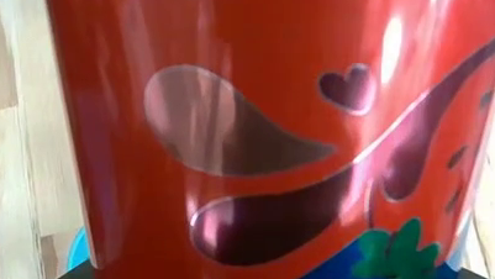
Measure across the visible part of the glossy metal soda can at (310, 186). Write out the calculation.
Actual size: about 6.2 cm
Edges: (83, 186), (473, 186)
Size in pixels = 473 - 83 = 390 px
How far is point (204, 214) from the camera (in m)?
0.06
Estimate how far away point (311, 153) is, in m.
0.05
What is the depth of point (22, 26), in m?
0.38
